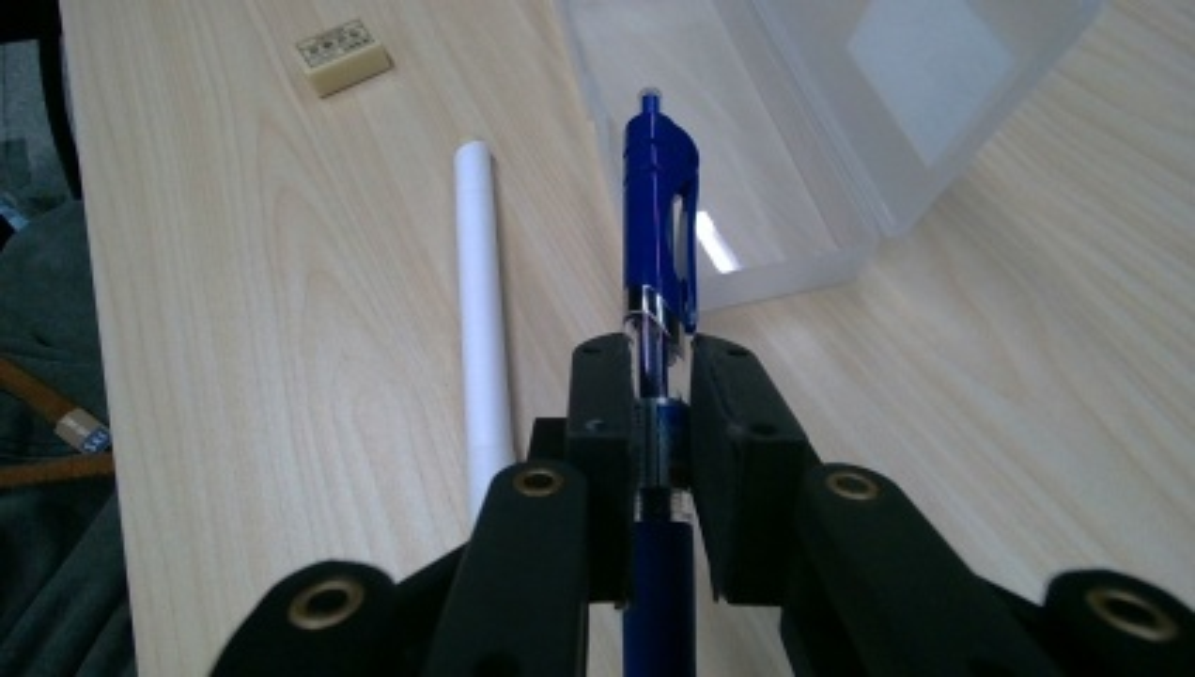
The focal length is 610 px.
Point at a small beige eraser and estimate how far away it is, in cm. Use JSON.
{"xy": [342, 55], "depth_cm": 24.1}
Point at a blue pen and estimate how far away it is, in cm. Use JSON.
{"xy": [660, 150], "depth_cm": 11.5}
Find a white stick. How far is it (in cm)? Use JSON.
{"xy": [483, 342], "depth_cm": 17.9}
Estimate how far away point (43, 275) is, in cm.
31.5
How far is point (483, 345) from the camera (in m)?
0.179
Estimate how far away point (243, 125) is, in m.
0.242
